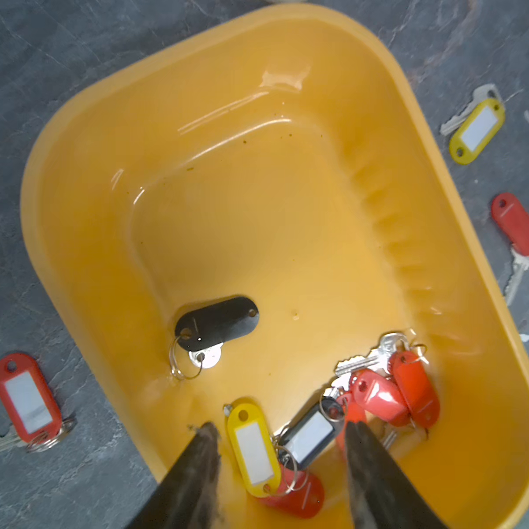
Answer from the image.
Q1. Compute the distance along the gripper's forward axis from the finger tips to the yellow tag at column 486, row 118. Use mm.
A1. 165 millimeters

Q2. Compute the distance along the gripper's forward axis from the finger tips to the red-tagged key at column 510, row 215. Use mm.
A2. 142 millimeters

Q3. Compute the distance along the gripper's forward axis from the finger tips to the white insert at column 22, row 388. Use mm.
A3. 54 millimeters

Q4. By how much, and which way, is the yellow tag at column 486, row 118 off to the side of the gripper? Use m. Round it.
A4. right by 0.14 meters

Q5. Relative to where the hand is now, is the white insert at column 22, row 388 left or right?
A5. left

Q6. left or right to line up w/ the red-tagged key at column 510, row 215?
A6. right

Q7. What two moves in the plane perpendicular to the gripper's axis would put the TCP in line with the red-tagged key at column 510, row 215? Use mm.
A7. right by 163 millimeters, then up by 23 millimeters

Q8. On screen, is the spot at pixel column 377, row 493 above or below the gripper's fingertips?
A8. below

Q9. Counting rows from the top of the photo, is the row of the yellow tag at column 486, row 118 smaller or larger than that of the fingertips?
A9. smaller

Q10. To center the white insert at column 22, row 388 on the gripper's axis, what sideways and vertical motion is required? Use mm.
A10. left by 142 millimeters, then down by 40 millimeters

